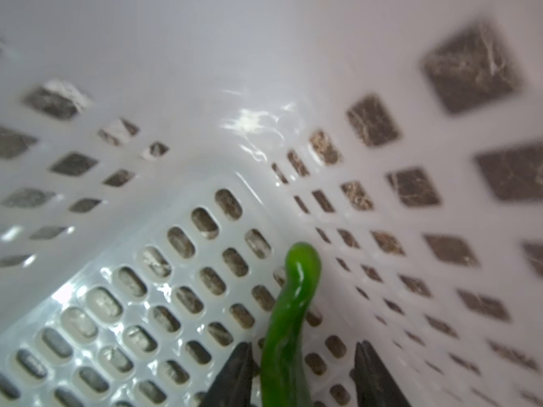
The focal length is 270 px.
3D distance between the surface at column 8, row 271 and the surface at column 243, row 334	7.3 centimetres
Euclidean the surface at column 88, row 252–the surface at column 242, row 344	5.7 centimetres
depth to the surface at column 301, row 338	10.0 centimetres
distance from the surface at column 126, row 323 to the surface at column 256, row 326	4.3 centimetres
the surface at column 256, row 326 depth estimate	9.7 centimetres
